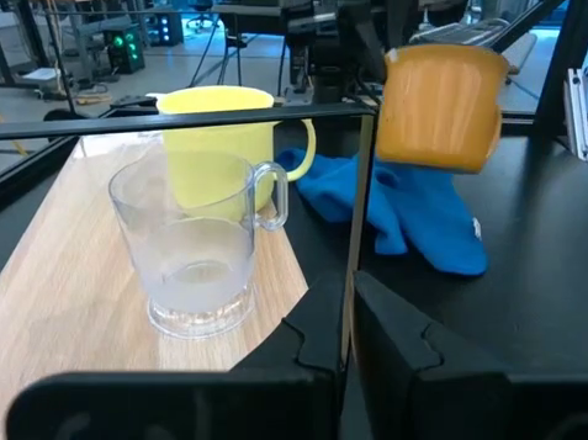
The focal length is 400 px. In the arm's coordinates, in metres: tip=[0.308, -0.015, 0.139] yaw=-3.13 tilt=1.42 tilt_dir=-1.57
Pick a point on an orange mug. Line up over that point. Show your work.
Orange mug: at (438, 127)
Where the gripper would land: below the image
Error right in the image ~ 0.092 m
Error up in the image ~ 0.221 m
Image right, in the arm's axes = (cos(yaw), sin(yaw)) = (cos(-3.13), sin(-3.13)) = (-1.000, -0.012)
Image up, in the arm's axes = (-sin(yaw), cos(yaw)) = (0.012, -1.000)
Move = error right * image right + error up * image up = 0.092 * (-1.000, -0.012) + 0.221 * (0.012, -1.000) = (-0.089, -0.222) m
New position = tip + move = (0.308, -0.015) + (-0.089, -0.222) = (0.219, -0.237) m
Distance to move = sqrt((-0.089)**2 + (-0.222)**2) = 0.239 m
Already lined up (within 0.02 m)? 0.239 >= 0.02, so no
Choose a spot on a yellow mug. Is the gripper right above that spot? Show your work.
Yellow mug: at (244, 139)
Where the gripper would land: below the image
Error right in the image ~ -0.056 m
Error up in the image ~ 0.195 m
Image right, in the arm's axes = (cos(yaw), sin(yaw)) = (cos(-3.13), sin(-3.13)) = (-1.000, -0.012)
Image up, in the arm's axes = (-sin(yaw), cos(yaw)) = (0.012, -1.000)
Move = error right * image right + error up * image up = -0.056 * (-1.000, -0.012) + 0.195 * (0.012, -1.000) = (0.058, -0.194) m
New position = tip + move = (0.308, -0.015) + (0.058, -0.194) = (0.366, -0.209) m
Distance to move = sqrt(0.058**2 + (-0.194)**2) = 0.202 m
Lined up (within 0.02 m)? 0.202 >= 0.02, so no
